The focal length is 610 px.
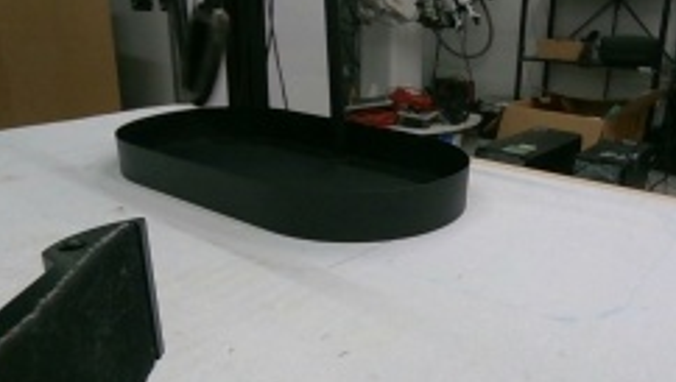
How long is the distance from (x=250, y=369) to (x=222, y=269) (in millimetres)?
93

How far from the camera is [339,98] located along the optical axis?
487 millimetres

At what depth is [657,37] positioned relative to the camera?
2.769m

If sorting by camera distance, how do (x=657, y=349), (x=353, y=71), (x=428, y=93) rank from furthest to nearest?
(x=428, y=93) > (x=353, y=71) > (x=657, y=349)

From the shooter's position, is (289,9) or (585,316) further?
(289,9)

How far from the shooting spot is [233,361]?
0.759 ft

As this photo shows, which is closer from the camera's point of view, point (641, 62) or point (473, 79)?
point (641, 62)

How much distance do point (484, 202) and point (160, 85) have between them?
2032 millimetres

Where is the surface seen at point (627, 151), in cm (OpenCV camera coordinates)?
(87.1, -11.8, 177.5)

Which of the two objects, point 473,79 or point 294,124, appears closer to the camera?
point 294,124

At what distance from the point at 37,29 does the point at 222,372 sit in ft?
5.315

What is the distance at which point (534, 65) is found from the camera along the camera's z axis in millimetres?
3372

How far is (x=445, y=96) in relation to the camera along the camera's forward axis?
345.3 centimetres

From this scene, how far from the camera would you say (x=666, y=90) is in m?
2.622

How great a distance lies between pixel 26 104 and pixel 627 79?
2.678 metres

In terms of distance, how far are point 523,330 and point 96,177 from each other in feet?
1.144

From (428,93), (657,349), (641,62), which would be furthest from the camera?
(428,93)

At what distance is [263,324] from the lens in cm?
25.8

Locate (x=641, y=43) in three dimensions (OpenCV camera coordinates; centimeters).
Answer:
(143.3, -70.0, 279.8)

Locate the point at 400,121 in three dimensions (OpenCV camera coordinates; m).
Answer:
(0.336, -0.365, 3.199)

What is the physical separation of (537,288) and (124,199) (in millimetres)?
279

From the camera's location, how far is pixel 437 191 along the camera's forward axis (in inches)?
13.66

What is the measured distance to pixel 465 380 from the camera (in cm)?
21.5
